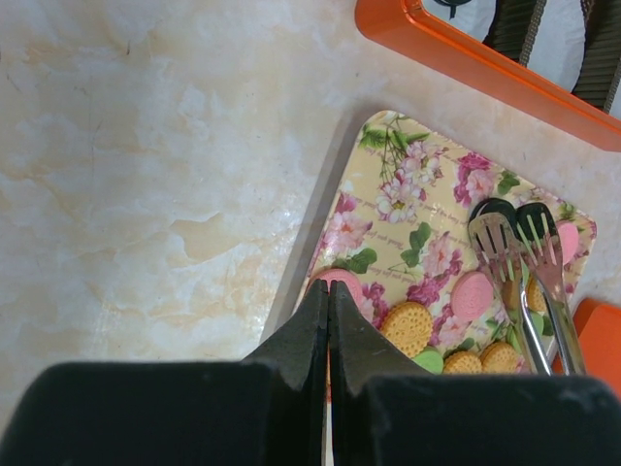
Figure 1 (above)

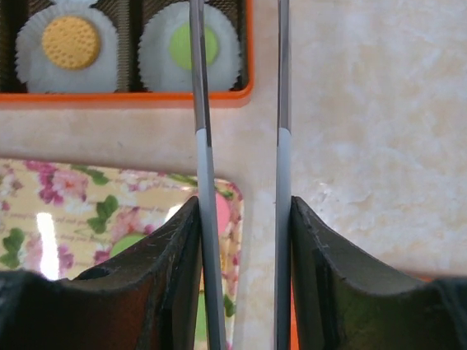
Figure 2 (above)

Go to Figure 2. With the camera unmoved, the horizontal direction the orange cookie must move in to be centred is right.
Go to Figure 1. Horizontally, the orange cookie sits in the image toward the right.
